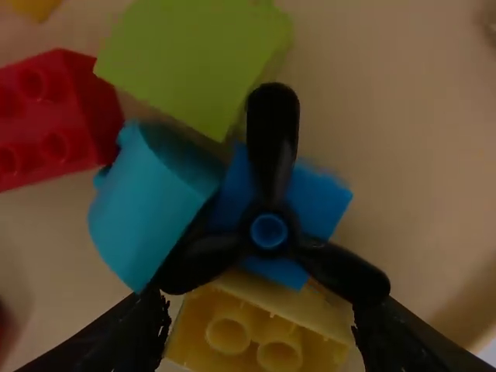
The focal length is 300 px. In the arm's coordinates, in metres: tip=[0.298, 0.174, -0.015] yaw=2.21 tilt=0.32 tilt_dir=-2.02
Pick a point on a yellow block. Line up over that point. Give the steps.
Yellow block: pixel (253, 318)
Going straight down, the gripper lands at: (256, 298)
Gap right in the picture ≈ 0.001 m
Gap up in the picture ≈ 0.002 m
Picture right, in the arm's axes = (cos(yaw), sin(yaw)) = (cos(2.21), sin(2.21)) = (-0.597, 0.803)
Picture up, in the arm's axes = (-sin(yaw), cos(yaw)) = (-0.803, -0.597)
Move = gap right × picture right + gap up × picture up = 0.001 × (-0.597, 0.803) + 0.002 × (-0.803, -0.597) = (-0.002, 0.000) m
New position = tip + move = (0.298, 0.174) + (-0.002, 0.000) = (0.296, 0.174) m
Length of the move = √((-0.002)² + 0.000²) = 0.002 m
Lined up already (within 0.02 m)? 0.002 < 0.02, so yes
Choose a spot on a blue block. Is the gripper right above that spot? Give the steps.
Blue block: pixel (322, 201)
Going straight down, the gripper lands at: (256, 298)
Gap right in the picture ≈ 0.018 m
Gap up in the picture ≈ 0.035 m
Picture right, in the arm's axes = (cos(yaw), sin(yaw)) = (cos(2.21), sin(2.21)) = (-0.597, 0.803)
Picture up, in the arm's axes = (-sin(yaw), cos(yaw)) = (-0.803, -0.597)
Move = gap right × picture right + gap up × picture up = 0.018 × (-0.597, 0.803) + 0.035 × (-0.803, -0.597) = (-0.039, -0.006) m
New position = tip + move = (0.298, 0.174) + (-0.039, -0.006) = (0.259, 0.168) m
Length of the move = √((-0.039)² + (-0.006)²) = 0.039 m
Lined up (within 0.02 m)? 0.039 ≥ 0.02, so no
